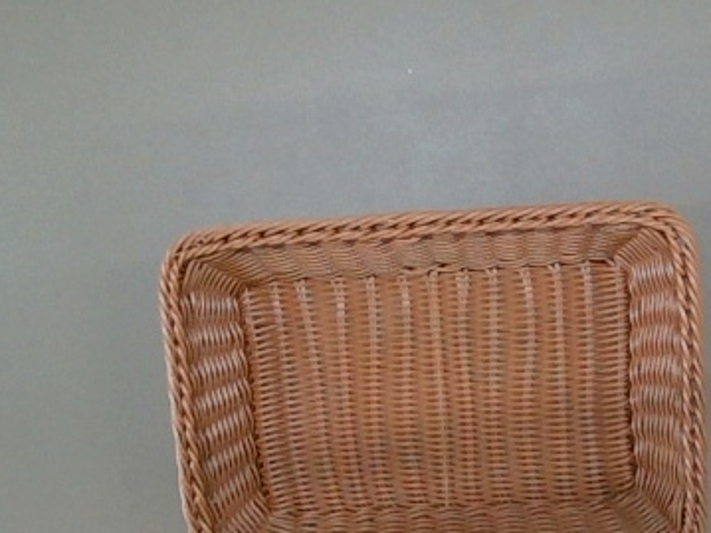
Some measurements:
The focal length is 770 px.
> Quick one: depth of the spot at pixel (x=224, y=68)? Report lengths in inches.
around 22.2 inches
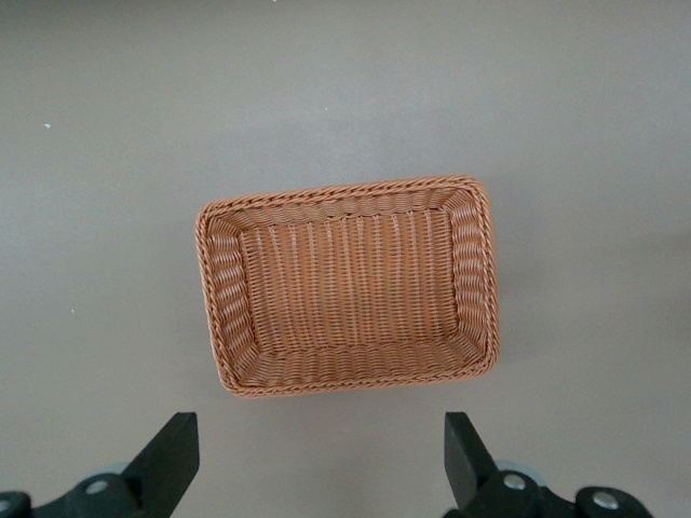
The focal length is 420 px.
> Quick one: depth of the spot at pixel (x=184, y=430)? Report lengths in inches.
around 5.4 inches
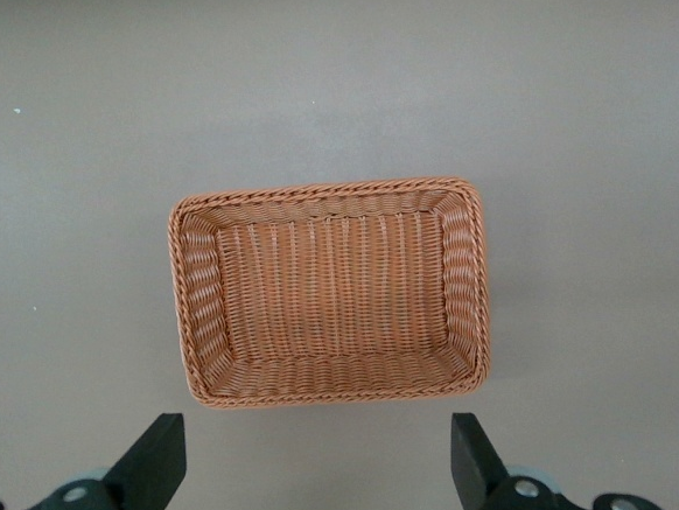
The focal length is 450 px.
> Quick one: depth of the spot at pixel (x=261, y=465)? Report lengths in inches.
around 23.1 inches
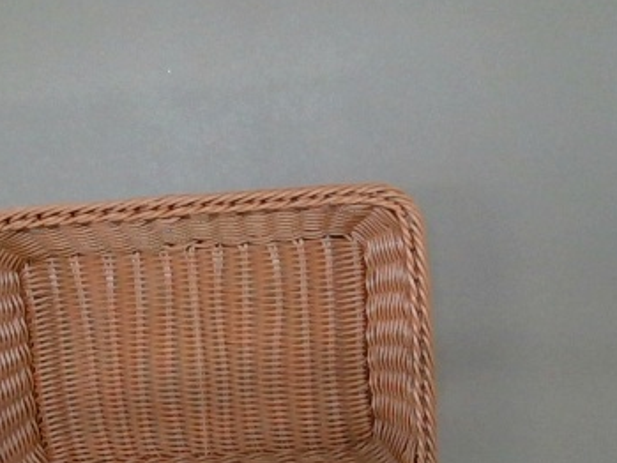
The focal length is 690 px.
> Quick one: depth of the spot at pixel (x=46, y=22)? Report lengths in inches.
around 20.9 inches
